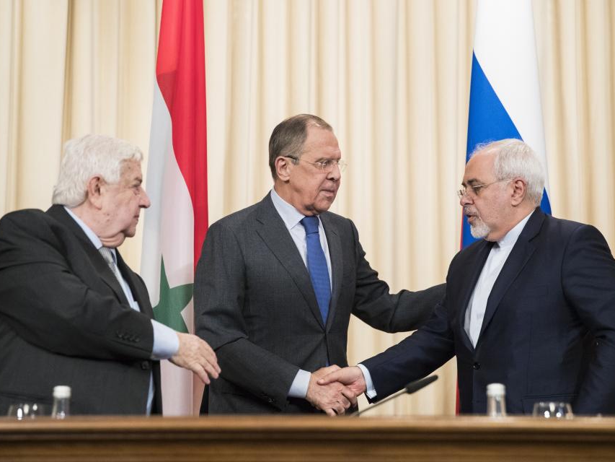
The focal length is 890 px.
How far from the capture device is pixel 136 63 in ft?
16.2

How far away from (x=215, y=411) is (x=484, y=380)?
1036 mm

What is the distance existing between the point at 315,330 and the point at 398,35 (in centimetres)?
227

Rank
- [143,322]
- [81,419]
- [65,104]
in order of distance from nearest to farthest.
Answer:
[81,419], [143,322], [65,104]

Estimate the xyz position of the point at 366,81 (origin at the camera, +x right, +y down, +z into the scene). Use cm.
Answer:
(33, -84, 505)

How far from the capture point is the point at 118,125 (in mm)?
4877

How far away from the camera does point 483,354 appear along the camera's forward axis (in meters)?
3.20

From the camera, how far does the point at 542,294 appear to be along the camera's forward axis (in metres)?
3.13

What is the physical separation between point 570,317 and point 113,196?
63.8 inches

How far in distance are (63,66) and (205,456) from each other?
10.5 ft

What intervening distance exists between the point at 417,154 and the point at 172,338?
2.60 m

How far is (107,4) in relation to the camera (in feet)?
16.3

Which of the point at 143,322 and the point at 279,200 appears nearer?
the point at 143,322

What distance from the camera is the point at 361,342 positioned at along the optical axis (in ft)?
16.1

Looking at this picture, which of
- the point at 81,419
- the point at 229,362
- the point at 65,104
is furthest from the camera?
the point at 65,104

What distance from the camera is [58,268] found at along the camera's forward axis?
2.68 metres

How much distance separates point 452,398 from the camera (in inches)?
193

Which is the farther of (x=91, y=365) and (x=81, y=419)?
(x=91, y=365)

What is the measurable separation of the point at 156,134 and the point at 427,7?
1.85m

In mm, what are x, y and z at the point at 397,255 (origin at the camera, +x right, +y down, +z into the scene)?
(504, 135, 4995)

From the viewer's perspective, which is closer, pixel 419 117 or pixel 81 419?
pixel 81 419

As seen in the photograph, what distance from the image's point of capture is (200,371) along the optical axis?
2.78 metres

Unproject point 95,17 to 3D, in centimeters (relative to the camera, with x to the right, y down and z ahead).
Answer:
(-115, -116, 484)
